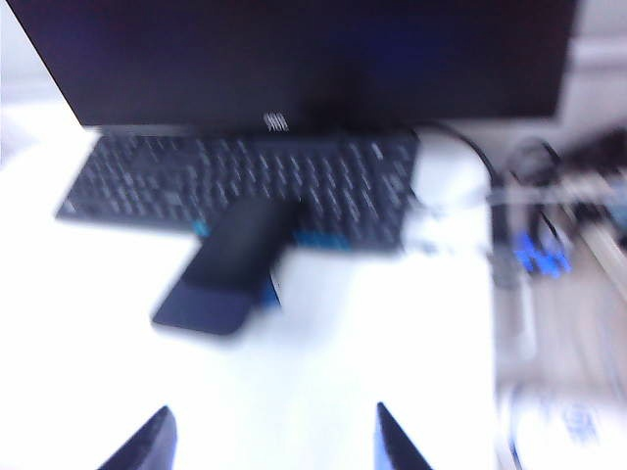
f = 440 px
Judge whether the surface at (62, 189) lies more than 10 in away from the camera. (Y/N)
Y

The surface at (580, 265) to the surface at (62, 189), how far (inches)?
That's roughly 26.1 in.

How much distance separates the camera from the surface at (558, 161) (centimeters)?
Looks like 50.3 cm.

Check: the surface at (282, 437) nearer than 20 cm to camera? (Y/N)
N

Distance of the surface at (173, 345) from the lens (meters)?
Looks like 0.407 m.

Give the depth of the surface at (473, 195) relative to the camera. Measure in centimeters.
About 46.9 cm from the camera.

